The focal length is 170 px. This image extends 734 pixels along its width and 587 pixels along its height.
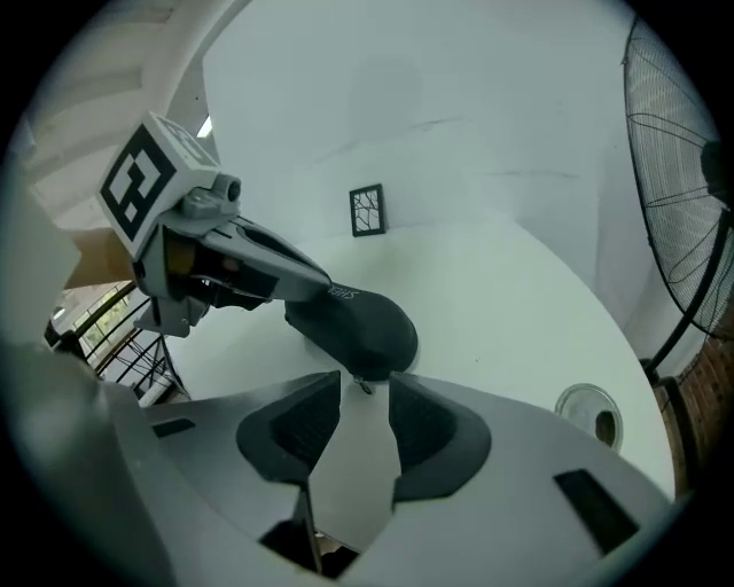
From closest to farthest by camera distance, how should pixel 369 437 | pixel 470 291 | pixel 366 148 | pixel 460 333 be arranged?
pixel 369 437
pixel 460 333
pixel 470 291
pixel 366 148

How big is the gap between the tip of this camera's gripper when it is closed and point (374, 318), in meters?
0.05

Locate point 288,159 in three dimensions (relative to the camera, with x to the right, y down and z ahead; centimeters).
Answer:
(-29.8, -49.2, 53.2)

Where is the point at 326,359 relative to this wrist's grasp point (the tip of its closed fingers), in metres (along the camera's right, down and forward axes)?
(-0.036, 0.021, 0.067)

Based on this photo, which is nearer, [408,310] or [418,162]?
[408,310]

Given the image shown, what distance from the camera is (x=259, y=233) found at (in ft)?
0.45

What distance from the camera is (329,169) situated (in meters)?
0.51

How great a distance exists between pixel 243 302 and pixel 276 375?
0.09 m

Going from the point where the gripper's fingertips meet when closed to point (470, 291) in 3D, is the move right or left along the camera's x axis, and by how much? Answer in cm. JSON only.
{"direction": "right", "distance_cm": 14.1}

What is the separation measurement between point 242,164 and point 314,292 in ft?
3.07

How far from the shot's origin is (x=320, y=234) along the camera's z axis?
66.5 cm

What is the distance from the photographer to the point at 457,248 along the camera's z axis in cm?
31.8

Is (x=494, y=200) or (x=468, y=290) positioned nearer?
(x=468, y=290)

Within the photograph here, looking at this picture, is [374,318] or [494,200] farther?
[494,200]

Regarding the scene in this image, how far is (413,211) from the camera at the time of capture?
0.49 m

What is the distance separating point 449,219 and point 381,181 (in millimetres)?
231

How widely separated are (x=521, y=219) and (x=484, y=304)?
1.334 feet

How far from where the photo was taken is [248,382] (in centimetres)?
16.0

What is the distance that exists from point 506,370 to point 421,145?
0.53 m

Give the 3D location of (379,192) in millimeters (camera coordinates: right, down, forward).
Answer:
(36, -296, 484)

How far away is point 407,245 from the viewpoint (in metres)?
0.39

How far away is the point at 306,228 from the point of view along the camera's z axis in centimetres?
67.7

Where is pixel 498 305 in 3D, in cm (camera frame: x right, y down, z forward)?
(15.2, 1.9, 17.2)

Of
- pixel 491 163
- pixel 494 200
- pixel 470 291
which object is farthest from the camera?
pixel 494 200

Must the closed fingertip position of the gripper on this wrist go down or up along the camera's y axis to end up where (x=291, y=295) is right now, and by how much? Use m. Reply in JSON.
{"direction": "up", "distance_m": 0.049}

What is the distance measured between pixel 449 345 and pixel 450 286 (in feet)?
0.33

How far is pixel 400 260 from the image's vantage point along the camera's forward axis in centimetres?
32.9
